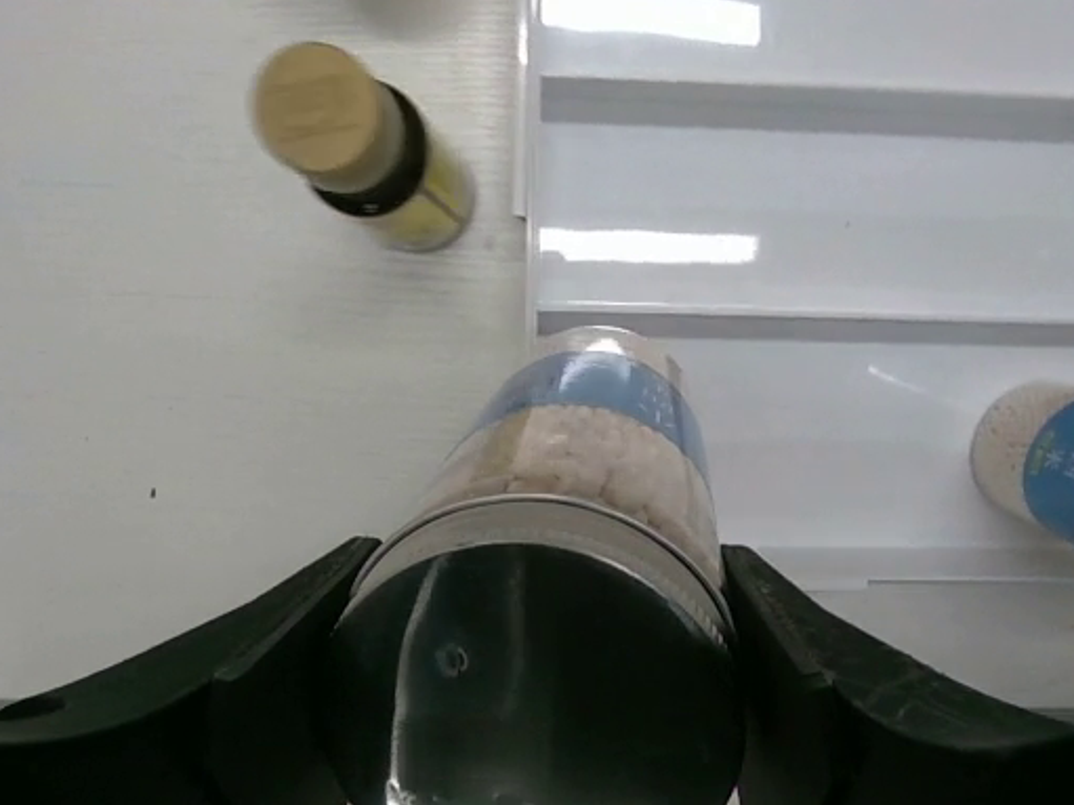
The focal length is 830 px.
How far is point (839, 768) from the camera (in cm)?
7.7
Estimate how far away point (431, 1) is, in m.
0.31
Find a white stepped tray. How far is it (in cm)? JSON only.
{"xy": [894, 188], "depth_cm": 32.7}
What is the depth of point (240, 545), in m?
0.35
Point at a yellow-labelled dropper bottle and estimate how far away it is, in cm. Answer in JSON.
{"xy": [337, 125], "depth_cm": 18.0}
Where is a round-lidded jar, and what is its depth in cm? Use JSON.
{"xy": [534, 728], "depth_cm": 10.9}
